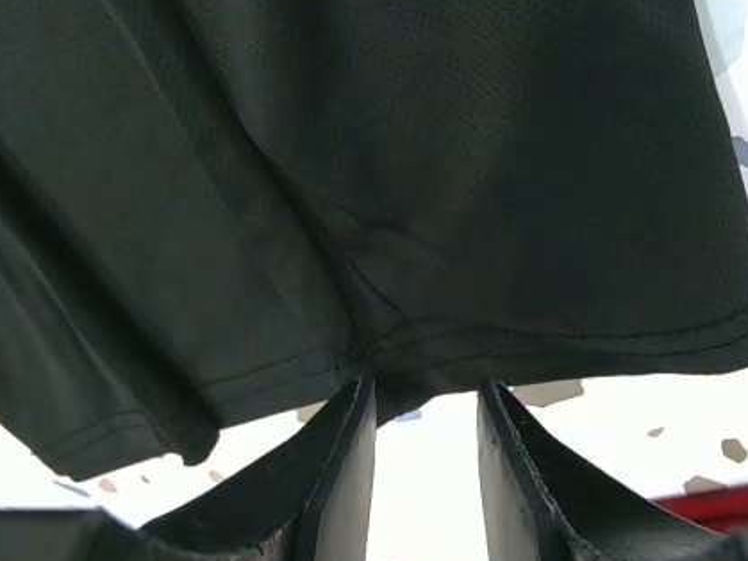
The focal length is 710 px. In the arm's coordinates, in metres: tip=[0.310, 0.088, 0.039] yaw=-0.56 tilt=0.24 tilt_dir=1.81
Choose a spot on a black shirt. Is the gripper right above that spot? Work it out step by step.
Black shirt: at (381, 138)
Going straight down, the gripper lands at: (443, 316)
Error right in the picture ≈ -0.014 m
Error up in the picture ≈ 0.043 m
Picture right, in the arm's axes = (cos(yaw), sin(yaw)) = (cos(-0.56), sin(-0.56)) = (0.847, -0.531)
Picture up, in the arm's axes = (-sin(yaw), cos(yaw)) = (0.531, 0.847)
Move = error right × picture right + error up × picture up = -0.014 × (0.847, -0.531) + 0.043 × (0.531, 0.847) = (0.011, 0.044) m
Target = tip + move = (0.310, 0.088) + (0.011, 0.044) = (0.321, 0.132) m
Distance to move = √(0.011² + 0.044²) = 0.045 m
Lined up (within 0.02 m)? 0.045 ≥ 0.02, so no
